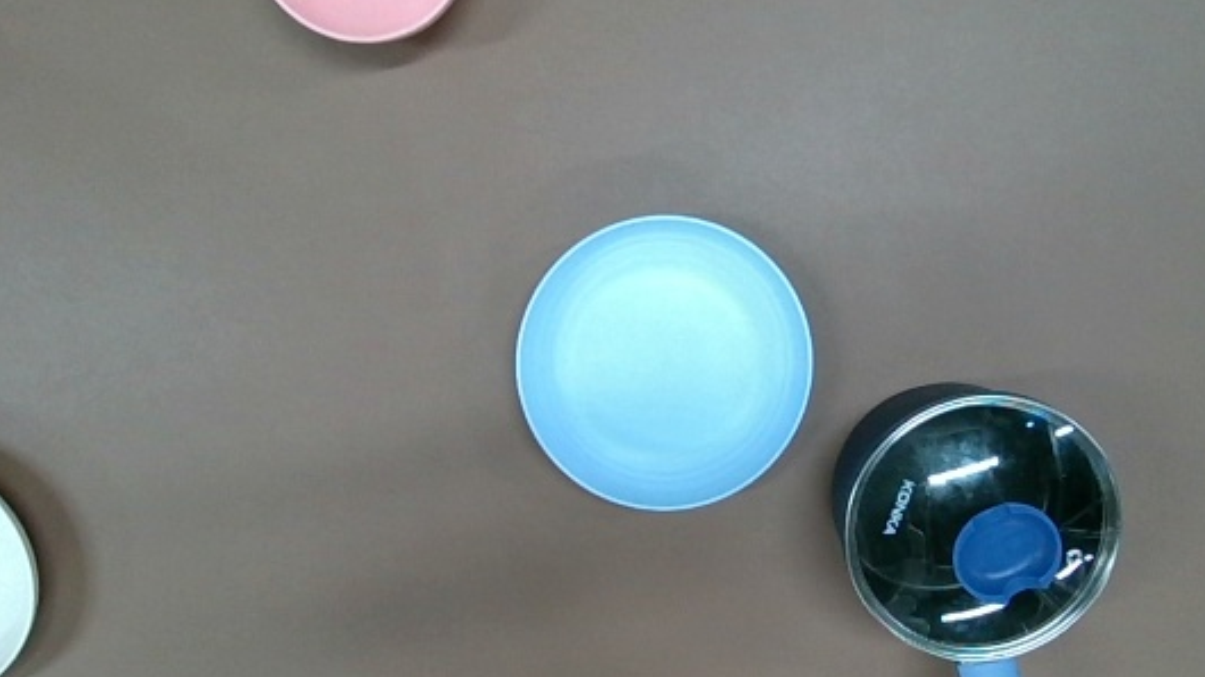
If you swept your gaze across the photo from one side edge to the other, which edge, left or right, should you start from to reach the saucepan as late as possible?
Left.
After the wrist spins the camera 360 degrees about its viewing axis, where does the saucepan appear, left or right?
Right.
